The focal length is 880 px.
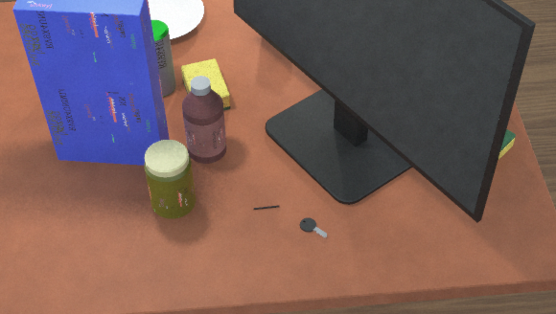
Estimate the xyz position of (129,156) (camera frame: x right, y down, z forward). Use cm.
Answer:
(-23.5, -0.1, 139.0)

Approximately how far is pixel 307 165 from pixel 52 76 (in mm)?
413

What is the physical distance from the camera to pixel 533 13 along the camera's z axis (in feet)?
8.712

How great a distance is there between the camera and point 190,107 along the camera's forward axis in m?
1.328

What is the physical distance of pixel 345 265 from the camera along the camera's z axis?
127.6 cm

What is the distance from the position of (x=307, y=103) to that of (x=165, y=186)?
1.069ft

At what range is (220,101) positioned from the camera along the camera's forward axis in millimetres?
1341

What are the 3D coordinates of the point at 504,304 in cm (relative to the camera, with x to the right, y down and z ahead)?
(51.2, 33.5, 199.5)

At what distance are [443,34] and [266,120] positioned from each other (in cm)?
45.8

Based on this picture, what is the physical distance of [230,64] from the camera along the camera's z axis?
1557 mm

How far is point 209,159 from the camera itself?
4.589ft

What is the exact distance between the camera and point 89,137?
136.3 centimetres

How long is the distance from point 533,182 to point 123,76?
0.649 meters

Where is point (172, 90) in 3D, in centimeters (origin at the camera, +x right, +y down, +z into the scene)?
(-18.1, -11.4, 150.3)

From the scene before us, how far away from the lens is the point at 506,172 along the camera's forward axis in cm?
138.8

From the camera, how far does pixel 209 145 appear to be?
4.511 ft
